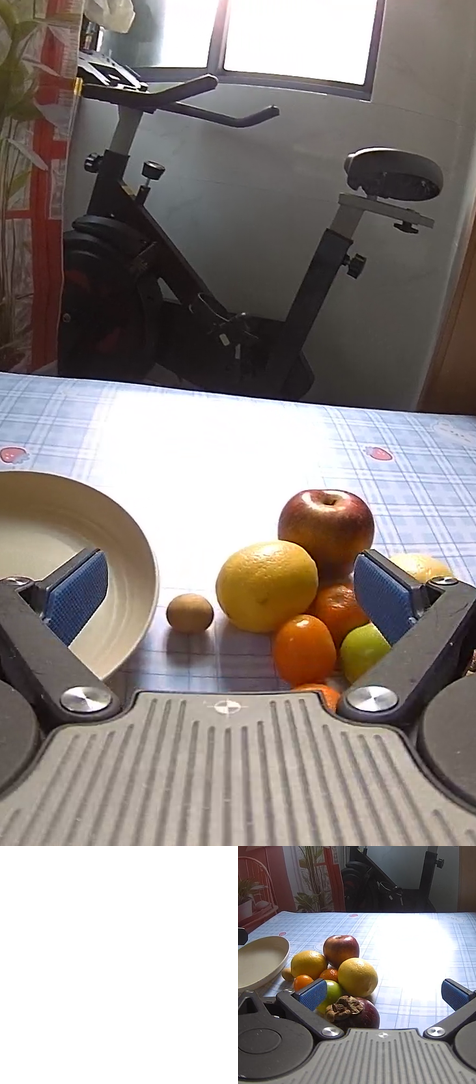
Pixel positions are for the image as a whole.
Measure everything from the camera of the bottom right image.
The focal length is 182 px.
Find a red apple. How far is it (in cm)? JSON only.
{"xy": [341, 949], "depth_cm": 28.9}
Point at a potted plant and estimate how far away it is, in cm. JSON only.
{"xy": [240, 898], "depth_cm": 70.2}
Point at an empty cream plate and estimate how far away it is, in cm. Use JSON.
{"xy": [252, 962], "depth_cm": 34.3}
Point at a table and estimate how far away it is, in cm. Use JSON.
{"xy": [456, 950], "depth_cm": 35.0}
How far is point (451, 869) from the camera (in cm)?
110.5
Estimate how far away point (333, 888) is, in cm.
119.6
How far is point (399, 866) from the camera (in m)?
1.340
